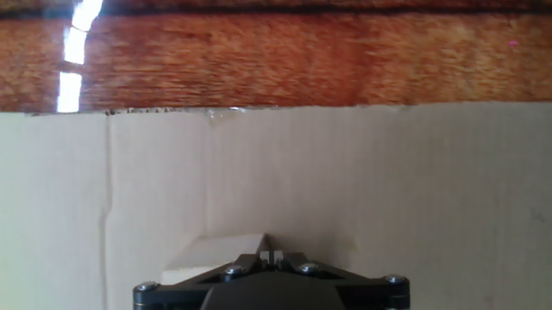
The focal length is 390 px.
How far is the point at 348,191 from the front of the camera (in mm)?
296

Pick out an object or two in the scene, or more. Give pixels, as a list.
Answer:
- small cube (221,251)

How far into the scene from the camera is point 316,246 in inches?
11.89

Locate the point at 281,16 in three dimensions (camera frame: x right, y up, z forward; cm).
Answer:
(0.2, 10.3, 29.6)

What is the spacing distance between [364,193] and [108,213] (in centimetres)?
20.7

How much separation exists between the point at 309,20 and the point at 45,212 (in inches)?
10.49

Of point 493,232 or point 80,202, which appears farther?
point 80,202

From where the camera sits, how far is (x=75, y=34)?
31.5 cm

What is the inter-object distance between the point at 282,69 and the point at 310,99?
3.2 cm

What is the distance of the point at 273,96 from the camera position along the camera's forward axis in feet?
0.99

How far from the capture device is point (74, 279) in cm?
32.8

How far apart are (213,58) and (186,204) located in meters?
0.12

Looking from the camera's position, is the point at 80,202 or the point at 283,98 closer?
the point at 283,98

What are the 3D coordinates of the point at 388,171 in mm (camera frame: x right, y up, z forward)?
(82, -15, 292)

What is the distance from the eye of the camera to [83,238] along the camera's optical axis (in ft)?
1.06

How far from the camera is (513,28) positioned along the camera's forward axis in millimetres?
279

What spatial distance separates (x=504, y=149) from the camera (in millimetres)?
281
